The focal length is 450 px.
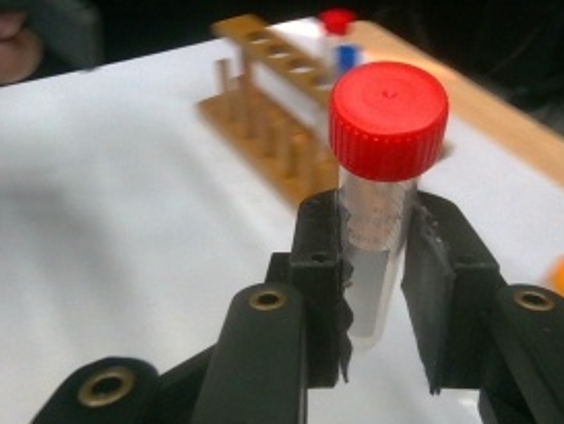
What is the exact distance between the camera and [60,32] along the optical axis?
198mm

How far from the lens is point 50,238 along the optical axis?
34.3cm

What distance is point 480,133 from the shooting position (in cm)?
45.7

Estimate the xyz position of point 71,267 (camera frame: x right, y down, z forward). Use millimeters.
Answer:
(-143, 38, 324)

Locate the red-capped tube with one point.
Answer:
(385, 180)

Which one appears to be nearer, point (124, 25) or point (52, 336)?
point (52, 336)

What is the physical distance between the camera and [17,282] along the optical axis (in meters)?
0.317

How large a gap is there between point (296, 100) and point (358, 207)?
0.402 metres

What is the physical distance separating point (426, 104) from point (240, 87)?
31.8 cm

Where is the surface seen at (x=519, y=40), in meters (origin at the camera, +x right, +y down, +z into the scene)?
(0.757, -0.548, 1.346)

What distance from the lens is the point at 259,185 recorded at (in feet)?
1.240

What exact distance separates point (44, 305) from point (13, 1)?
0.186 m

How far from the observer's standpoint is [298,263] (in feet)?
0.240

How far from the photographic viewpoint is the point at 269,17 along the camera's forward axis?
1.327 m

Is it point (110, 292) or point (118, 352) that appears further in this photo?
point (110, 292)

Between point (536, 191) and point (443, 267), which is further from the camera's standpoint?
point (536, 191)

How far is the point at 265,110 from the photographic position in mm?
350

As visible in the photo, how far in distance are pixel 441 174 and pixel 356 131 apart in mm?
349
